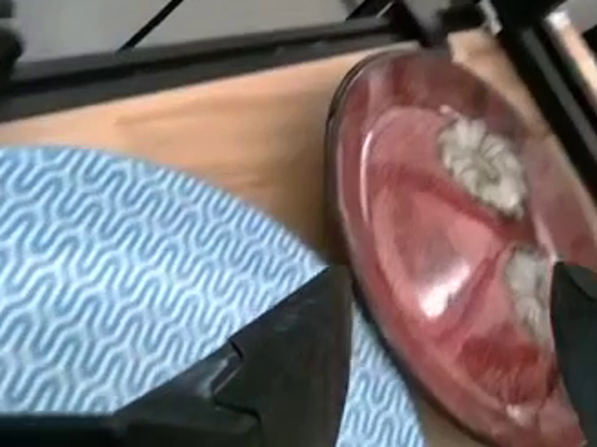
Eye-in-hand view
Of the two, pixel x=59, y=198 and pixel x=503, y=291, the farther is pixel x=503, y=291.
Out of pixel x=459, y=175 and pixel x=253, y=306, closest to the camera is pixel x=253, y=306.
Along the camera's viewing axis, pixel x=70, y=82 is 21.3 cm out.
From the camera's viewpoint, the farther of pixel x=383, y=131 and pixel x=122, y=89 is pixel x=383, y=131.
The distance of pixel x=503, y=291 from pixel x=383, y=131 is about 10.2 cm.
